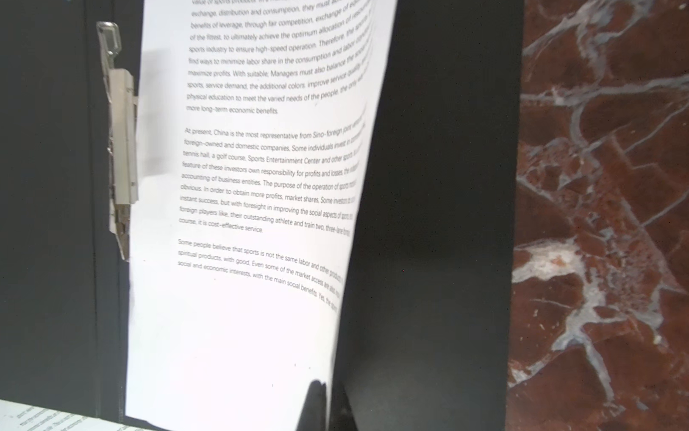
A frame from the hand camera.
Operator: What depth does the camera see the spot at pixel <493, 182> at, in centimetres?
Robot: The spot at pixel <493, 182> sits about 15 centimetres away.
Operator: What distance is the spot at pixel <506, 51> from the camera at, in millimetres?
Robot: 150 millimetres from the camera.
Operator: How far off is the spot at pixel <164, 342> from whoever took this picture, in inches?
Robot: It's 7 inches away.
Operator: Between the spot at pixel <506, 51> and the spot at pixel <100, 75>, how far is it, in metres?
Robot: Close to 0.24 metres.
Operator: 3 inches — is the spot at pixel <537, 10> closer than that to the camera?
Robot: no
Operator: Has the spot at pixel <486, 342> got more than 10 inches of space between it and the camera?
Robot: no
